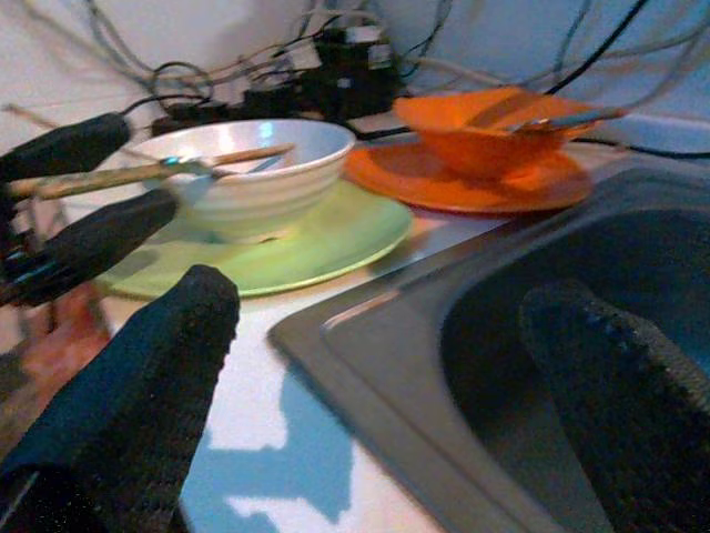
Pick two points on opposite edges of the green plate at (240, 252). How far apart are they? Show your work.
Physical size ≈ 21.0 cm
Edges: (105, 285), (409, 213)
Size in the image = √((409 − 105)² + (285 − 213)²) = 312 px
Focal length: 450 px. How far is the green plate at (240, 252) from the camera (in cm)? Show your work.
Depth = focal length × physical size ÷ size in the image = 450 × 21.0 ÷ 312 = 30.3 cm
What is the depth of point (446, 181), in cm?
42.0
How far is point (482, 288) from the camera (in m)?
0.28
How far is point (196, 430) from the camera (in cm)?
7.8
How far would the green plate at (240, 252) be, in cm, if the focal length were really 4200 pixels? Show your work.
Depth = focal length × physical size ÷ size in the image = 4200 × 21.0 ÷ 312 = 282.7 cm
